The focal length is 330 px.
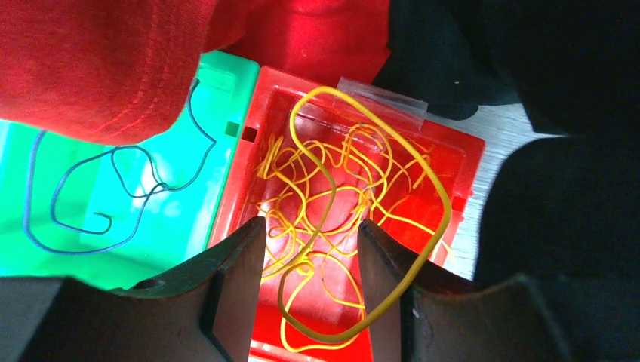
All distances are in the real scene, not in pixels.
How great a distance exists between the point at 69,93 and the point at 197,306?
54mm

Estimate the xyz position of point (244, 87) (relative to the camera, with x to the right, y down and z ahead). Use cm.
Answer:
(-3.5, -4.8, 16.1)

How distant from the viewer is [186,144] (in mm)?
237

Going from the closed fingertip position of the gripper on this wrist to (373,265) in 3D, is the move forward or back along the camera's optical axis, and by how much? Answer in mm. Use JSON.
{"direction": "back", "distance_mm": 43}

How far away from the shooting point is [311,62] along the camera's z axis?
23.0 cm

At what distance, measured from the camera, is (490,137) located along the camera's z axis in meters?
0.240

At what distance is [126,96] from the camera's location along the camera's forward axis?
0.275 feet

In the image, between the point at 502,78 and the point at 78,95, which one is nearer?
the point at 78,95

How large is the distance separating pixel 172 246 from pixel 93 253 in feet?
0.171

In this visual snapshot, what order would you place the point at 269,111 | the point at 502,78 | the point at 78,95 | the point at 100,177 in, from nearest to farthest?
the point at 78,95
the point at 269,111
the point at 502,78
the point at 100,177

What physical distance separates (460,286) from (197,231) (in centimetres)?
21.0

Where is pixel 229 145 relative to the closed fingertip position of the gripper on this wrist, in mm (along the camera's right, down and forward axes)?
(-41, -38, 15)

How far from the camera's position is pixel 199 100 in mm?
234

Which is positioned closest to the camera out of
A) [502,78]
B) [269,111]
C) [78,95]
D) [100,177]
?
[78,95]

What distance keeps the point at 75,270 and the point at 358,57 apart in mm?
240

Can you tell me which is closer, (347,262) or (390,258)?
(390,258)

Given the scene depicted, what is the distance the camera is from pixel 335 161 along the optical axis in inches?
9.34

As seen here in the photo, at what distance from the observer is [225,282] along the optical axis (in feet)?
0.273

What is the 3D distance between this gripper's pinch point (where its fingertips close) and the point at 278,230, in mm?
97

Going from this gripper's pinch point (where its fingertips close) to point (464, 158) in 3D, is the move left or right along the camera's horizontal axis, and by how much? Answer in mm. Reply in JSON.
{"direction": "right", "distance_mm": 78}

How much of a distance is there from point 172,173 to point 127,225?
5.3cm

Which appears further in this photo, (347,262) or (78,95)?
(347,262)

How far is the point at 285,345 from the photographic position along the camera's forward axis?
213 mm

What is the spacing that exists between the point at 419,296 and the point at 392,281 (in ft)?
0.065

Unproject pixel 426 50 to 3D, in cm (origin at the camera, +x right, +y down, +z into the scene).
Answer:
(6.7, -8.2, 19.9)

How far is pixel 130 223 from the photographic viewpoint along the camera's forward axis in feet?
0.796

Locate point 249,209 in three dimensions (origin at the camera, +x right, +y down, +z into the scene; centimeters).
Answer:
(-4.4, 1.6, 21.5)
